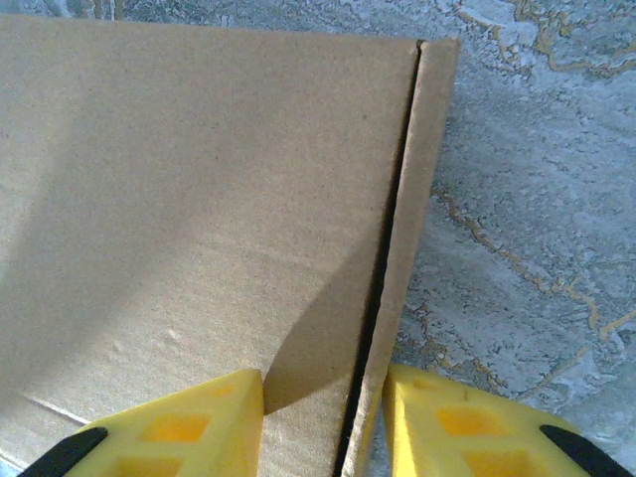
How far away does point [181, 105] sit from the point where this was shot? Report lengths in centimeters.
11.9 centimeters.
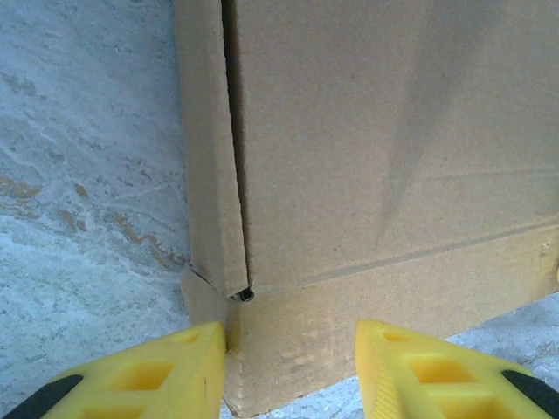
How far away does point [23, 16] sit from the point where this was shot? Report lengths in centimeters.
9.4 centimeters.
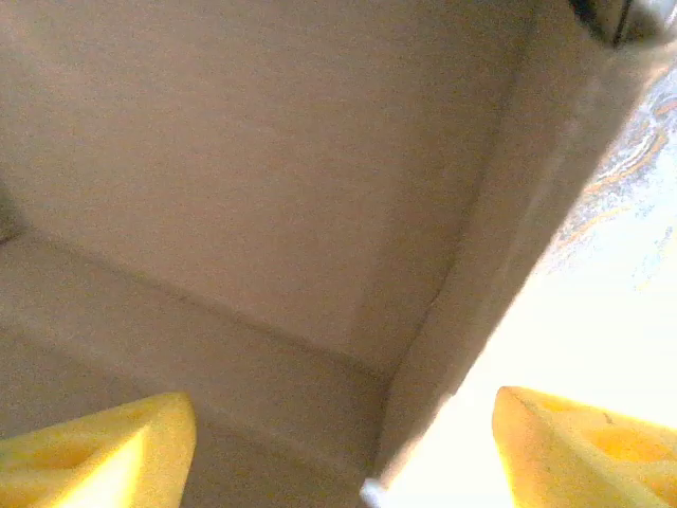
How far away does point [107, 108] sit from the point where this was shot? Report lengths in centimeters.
12.7 centimeters.
